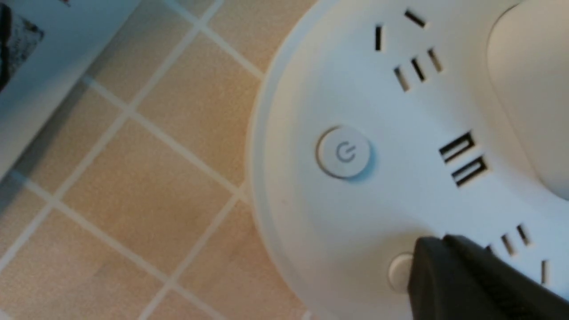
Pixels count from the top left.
> From this vantage point, how far off is the surface at [494, 167] in inches?
5.1 in
> How far apart are the surface at [412, 134] and the surface at [68, 255] in real space, point to point in inches?
4.7 in
> depth of the surface at [9, 39]
In inches, please.
5.1 in
> For this image, is the camera closer to the surface at [412, 134] or not, when compared with the surface at [220, 171]?
Yes
> Any idea how far the surface at [9, 39] is from the surface at [10, 97] in inches?
0.7 in
> Guess how far the surface at [506, 23] is from the lens. In inches, please.
4.8 in
> Find the distance between the surface at [68, 255] and the camera. In inches, please.
5.4 in
